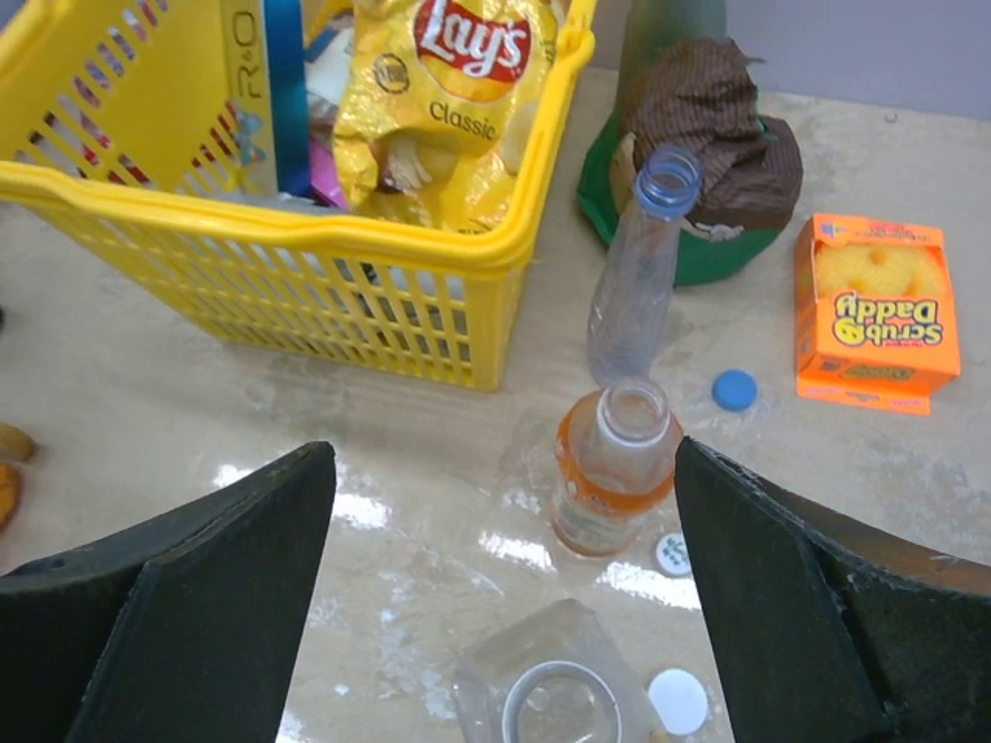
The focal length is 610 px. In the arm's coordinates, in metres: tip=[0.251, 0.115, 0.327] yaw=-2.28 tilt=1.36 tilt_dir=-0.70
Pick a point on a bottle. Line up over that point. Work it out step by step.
Bottle: at (627, 318)
Spot straight below the gripper: (534, 615)
Error right in the image ≈ 0.067 m
Error up in the image ≈ 0.165 m
Image right, in the arm's axes = (cos(yaw), sin(yaw)) = (cos(-2.28), sin(-2.28)) = (-0.651, -0.759)
Image up, in the arm's axes = (-sin(yaw), cos(yaw)) = (0.759, -0.651)
Move = error right × image right + error up × image up = 0.067 × (-0.651, -0.759) + 0.165 × (0.759, -0.651) = (0.082, -0.158) m
New position = tip + move = (0.251, 0.115) + (0.082, -0.158) = (0.333, -0.043) m
Length of the move = √(0.082² + (-0.158)²) = 0.178 m
Lined up before the move (within 0.02 m)? 0.178 ≥ 0.02, so no
